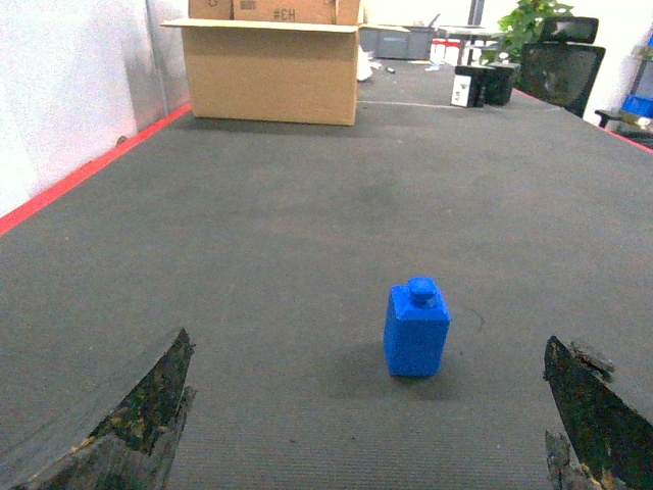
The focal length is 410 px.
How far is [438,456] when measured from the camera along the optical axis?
31.0 cm

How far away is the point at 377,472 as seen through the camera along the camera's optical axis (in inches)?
11.78

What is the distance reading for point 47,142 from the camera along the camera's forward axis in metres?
0.723

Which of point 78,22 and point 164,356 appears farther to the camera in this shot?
point 78,22

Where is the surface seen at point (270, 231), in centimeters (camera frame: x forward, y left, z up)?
(60.1, 9.5, 3.5)

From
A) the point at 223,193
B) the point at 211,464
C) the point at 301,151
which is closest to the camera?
the point at 211,464

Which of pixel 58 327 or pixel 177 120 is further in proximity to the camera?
pixel 177 120

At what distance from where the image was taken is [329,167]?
84.7 cm

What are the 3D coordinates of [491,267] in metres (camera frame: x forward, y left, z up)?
(0.537, -0.202, -0.017)

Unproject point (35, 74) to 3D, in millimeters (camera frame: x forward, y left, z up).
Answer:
(684, 502, 303)

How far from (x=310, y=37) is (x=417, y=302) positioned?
2.984 feet

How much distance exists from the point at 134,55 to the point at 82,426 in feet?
3.795

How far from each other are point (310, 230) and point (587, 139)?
0.959 m

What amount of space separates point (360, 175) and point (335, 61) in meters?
0.417

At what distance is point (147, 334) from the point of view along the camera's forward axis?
406 millimetres

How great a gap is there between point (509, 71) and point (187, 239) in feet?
4.480

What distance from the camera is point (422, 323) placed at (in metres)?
0.337

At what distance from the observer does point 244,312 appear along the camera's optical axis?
0.441 metres

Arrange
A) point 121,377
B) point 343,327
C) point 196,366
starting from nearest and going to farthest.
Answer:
point 121,377, point 196,366, point 343,327

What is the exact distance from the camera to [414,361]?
361mm

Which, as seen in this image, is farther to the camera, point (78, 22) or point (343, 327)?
point (78, 22)

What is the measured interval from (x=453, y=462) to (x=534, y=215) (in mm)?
503

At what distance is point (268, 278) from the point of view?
0.497 metres
